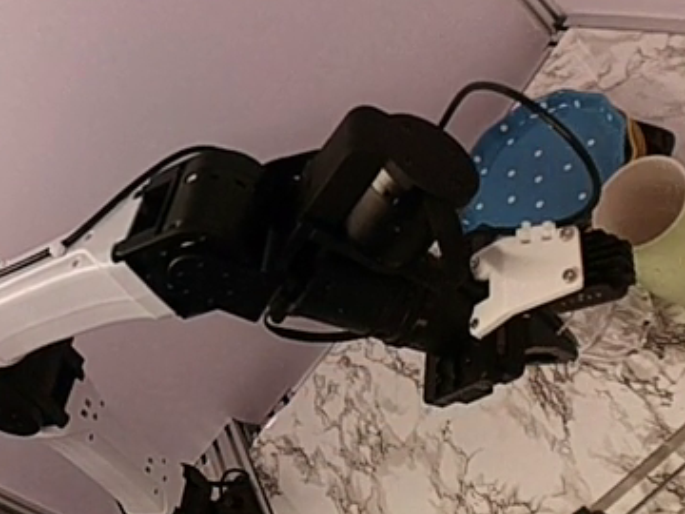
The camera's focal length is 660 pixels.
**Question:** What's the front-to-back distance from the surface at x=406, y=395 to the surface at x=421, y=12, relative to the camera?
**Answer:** 5.8 in farther.

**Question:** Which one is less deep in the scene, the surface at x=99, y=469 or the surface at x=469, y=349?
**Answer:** That's the surface at x=469, y=349.

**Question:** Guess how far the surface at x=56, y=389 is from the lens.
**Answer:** Roughly 18.7 in from the viewpoint.

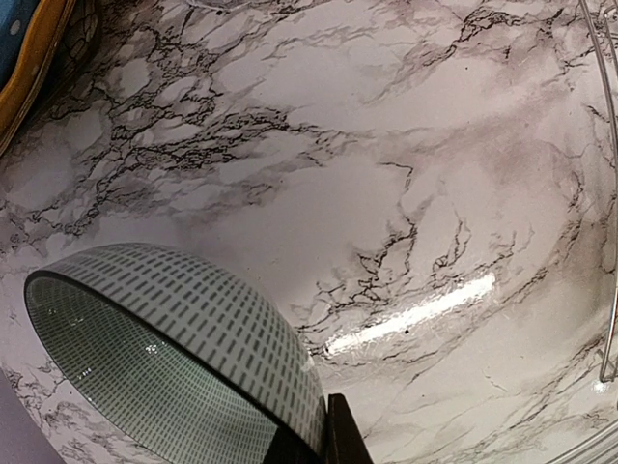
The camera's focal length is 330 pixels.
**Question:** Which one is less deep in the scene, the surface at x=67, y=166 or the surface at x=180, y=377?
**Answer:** That's the surface at x=180, y=377.

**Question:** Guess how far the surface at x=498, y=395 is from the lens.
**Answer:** Roughly 6.4 in from the viewpoint.

